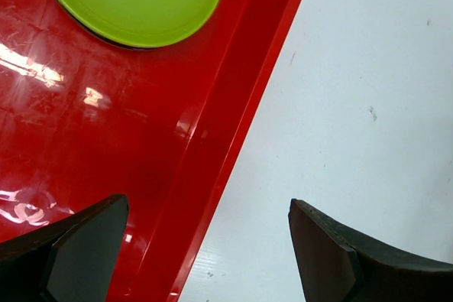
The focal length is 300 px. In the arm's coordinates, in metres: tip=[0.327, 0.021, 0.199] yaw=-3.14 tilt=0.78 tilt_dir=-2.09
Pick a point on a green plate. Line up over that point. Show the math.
Green plate: pixel (143, 15)
Going straight down, the gripper lands at: (135, 149)
Gap right in the image ≈ 0.002 m
Gap up in the image ≈ 0.117 m
Image right, in the arm's axes = (cos(yaw), sin(yaw)) = (cos(-3.14), sin(-3.14)) = (-1.000, -0.002)
Image up, in the arm's axes = (-sin(yaw), cos(yaw)) = (0.002, -1.000)
Move = gap right × image right + gap up × image up = 0.002 × (-1.000, -0.002) + 0.117 × (0.002, -1.000) = (-0.002, -0.117) m
Goal = tip + move = (0.327, 0.021) + (-0.002, -0.117) = (0.325, -0.096) m
Distance to move = √((-0.002)² + (-0.117)²) = 0.117 m
Lined up to begin with (within 0.02 m)? 0.117 ≥ 0.02, so no
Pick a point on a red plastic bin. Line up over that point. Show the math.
Red plastic bin: pixel (83, 120)
Going straight down, the gripper lands at: (135, 149)
Gap right in the image ≈ -0.047 m
Gap up in the image ≈ 0.031 m
Image right, in the arm's axes = (cos(yaw), sin(yaw)) = (cos(-3.14), sin(-3.14)) = (-1.000, -0.002)
Image up, in the arm's axes = (-sin(yaw), cos(yaw)) = (0.002, -1.000)
Move = gap right × image right + gap up × image up = -0.047 × (-1.000, -0.002) + 0.031 × (0.002, -1.000) = (0.047, -0.031) m
Goal = tip + move = (0.327, 0.021) + (0.047, -0.031) = (0.374, -0.010) m
Distance to move = √(0.047² + (-0.031)²) = 0.056 m
Lined up to begin with (within 0.02 m)? 0.056 ≥ 0.02, so no
